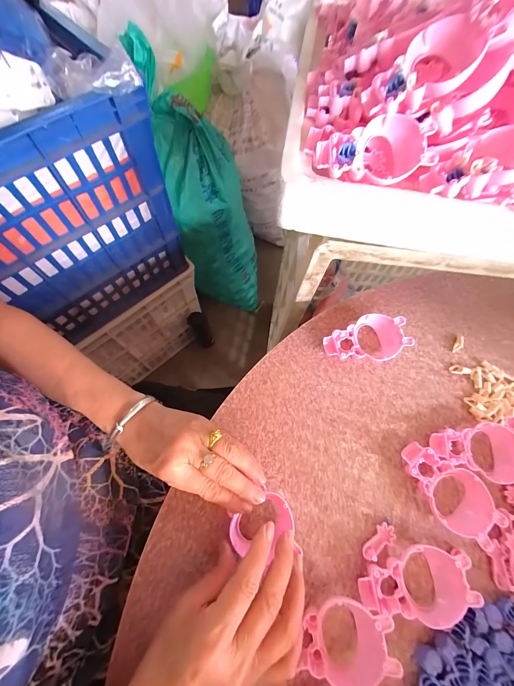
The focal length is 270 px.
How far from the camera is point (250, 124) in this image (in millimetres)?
808

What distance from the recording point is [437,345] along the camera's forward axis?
361 millimetres

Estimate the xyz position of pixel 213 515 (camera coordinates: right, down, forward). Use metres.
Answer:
(-0.045, 0.177, 0.280)

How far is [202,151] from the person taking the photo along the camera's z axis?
0.653 metres

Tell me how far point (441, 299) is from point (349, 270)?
60.5 centimetres

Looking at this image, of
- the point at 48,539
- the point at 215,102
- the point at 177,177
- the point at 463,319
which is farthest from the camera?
the point at 215,102

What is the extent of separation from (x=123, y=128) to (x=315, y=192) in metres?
0.349

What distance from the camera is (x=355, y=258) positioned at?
303mm

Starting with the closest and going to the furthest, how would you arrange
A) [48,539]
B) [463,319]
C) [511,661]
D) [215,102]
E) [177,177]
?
[48,539]
[511,661]
[463,319]
[177,177]
[215,102]

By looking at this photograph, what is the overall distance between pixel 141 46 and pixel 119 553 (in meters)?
0.845

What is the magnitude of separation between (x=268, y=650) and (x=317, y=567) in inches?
3.50

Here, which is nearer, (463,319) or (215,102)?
(463,319)

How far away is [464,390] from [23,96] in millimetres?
724

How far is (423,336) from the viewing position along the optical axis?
0.363 m

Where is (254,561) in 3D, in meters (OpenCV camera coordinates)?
(-0.002, 0.168, 0.210)

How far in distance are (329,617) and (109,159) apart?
657 millimetres

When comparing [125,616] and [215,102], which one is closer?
[125,616]

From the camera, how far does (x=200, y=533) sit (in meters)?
0.275

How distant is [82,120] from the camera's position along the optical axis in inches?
14.50

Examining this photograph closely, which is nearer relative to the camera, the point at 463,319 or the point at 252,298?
the point at 463,319

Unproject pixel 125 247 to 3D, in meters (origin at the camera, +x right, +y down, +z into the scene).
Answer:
(-0.280, -0.202, 0.580)

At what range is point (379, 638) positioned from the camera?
0.759ft

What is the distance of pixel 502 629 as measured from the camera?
0.253 m
